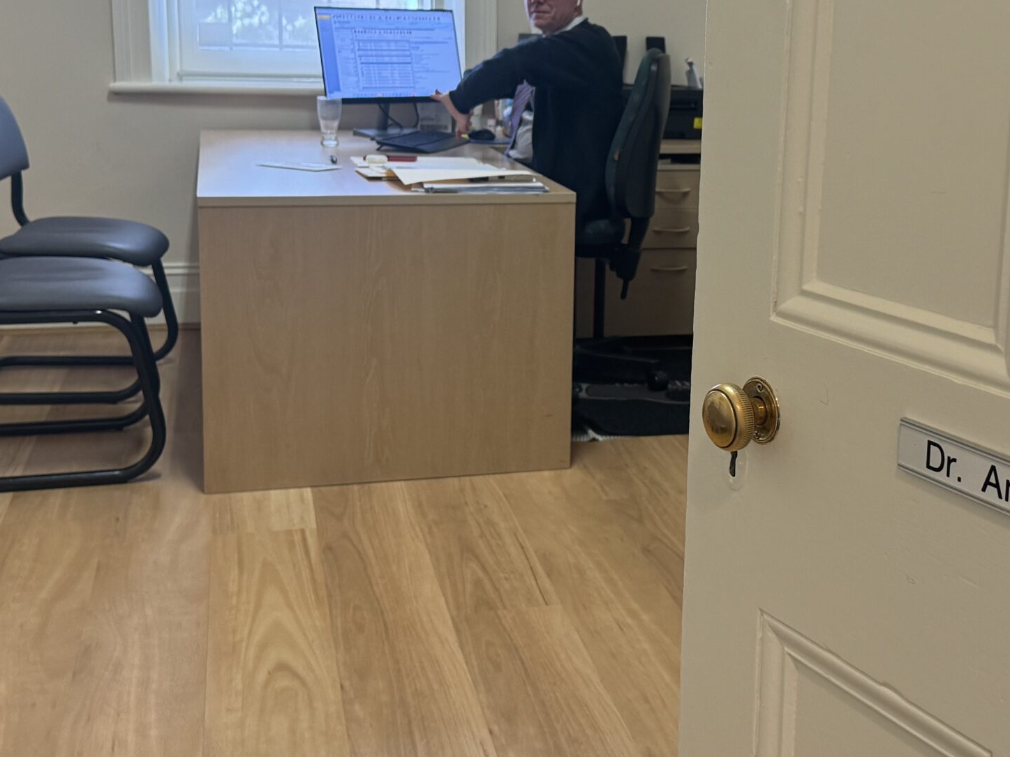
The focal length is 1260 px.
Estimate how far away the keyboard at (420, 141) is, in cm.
380.5
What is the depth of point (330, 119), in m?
3.81
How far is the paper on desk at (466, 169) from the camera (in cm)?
307.8
